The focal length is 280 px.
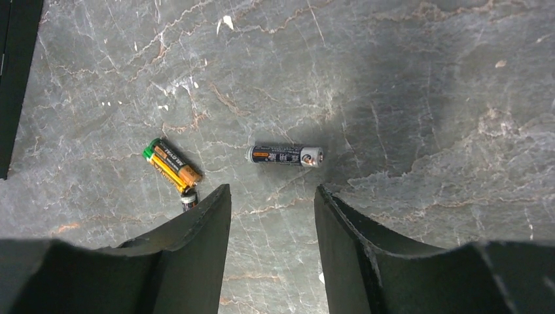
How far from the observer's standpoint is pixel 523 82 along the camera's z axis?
102 millimetres

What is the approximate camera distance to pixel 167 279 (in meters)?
0.06

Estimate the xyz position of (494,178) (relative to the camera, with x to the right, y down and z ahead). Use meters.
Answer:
(0.089, 0.009, 0.115)

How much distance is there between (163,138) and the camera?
19.7cm

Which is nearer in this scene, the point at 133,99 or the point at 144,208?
the point at 133,99

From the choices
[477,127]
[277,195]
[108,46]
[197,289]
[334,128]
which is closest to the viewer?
[197,289]

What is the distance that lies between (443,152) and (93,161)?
0.26 m

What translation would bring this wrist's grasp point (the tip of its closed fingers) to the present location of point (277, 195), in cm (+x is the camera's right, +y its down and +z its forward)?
(0.2, 0.6, 1.7)

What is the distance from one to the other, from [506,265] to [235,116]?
14.5 centimetres

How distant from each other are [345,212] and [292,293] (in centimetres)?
10.8

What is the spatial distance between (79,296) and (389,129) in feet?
0.40

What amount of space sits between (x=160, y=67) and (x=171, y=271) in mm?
152

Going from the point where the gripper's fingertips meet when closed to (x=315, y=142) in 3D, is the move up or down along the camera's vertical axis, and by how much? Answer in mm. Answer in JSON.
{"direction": "up", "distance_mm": 25}

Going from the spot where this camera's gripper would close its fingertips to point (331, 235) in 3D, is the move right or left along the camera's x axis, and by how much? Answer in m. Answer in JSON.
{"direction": "right", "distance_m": 0.022}

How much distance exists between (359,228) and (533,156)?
7.8cm

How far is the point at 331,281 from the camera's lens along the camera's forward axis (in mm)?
106

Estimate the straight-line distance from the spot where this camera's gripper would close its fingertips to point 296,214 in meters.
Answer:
0.03

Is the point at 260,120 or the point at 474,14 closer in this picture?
the point at 474,14

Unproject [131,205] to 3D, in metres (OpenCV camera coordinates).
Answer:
(-0.123, 0.040, 0.240)

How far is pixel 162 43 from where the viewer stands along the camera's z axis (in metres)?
0.17

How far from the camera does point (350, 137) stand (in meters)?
0.14

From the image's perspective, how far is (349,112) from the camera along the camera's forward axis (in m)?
0.13

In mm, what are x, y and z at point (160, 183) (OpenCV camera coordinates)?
(-87, 19, 213)

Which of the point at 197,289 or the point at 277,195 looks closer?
the point at 197,289

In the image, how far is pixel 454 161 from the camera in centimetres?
11.9

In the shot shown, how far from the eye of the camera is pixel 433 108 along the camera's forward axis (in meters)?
0.12

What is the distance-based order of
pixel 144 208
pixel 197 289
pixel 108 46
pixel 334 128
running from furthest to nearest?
pixel 144 208, pixel 108 46, pixel 334 128, pixel 197 289
